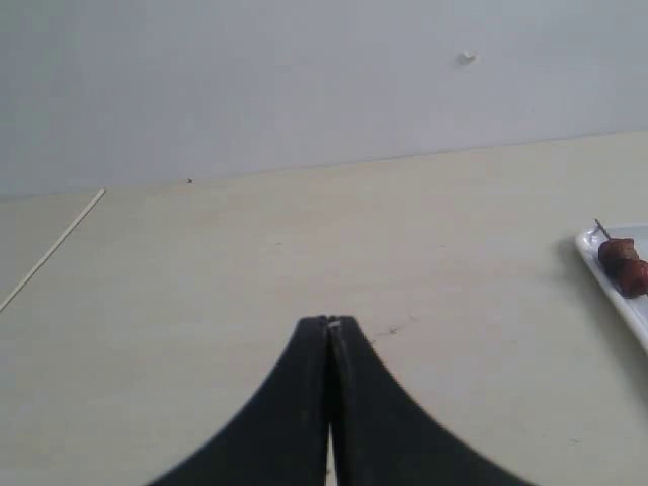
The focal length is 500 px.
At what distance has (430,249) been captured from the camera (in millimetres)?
494

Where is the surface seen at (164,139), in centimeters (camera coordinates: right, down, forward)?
(-21.8, -11.2, 69.1)

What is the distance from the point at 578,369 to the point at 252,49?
1.625ft

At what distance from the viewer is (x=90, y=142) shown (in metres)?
0.695

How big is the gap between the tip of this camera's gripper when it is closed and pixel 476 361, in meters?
0.278

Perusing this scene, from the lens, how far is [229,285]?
0.488m

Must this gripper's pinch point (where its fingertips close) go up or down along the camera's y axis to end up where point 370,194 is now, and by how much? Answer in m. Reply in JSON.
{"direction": "up", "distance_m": 0.063}

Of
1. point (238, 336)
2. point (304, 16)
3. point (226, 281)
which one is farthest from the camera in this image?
point (304, 16)

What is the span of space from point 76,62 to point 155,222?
22.6 centimetres

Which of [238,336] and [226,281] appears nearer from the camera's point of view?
[238,336]

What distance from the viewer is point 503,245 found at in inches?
19.07

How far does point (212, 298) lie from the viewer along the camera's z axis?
474 millimetres

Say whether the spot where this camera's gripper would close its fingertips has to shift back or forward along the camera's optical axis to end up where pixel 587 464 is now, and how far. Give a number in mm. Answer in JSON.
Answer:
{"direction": "forward", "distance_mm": 169}

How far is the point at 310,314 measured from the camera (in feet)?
1.427

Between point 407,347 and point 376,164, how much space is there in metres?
0.351

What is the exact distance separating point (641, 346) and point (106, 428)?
38.4cm

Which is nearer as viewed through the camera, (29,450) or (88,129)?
(29,450)

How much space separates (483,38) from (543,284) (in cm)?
33.4

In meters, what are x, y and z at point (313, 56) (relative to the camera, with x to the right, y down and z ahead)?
(-0.011, -0.206, 0.627)

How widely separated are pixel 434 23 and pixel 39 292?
0.537 metres

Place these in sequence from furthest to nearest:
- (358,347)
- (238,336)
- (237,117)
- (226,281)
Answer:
(237,117)
(226,281)
(238,336)
(358,347)

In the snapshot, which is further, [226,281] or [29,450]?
[226,281]

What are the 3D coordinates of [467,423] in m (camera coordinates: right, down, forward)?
(0.093, 0.130, 0.322)

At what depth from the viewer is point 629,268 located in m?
0.396

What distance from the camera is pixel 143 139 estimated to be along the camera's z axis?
0.691 meters

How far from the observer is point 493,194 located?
0.573m

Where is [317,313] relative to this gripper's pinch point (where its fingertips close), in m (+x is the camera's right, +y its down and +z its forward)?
(-0.006, 0.049, 0.314)
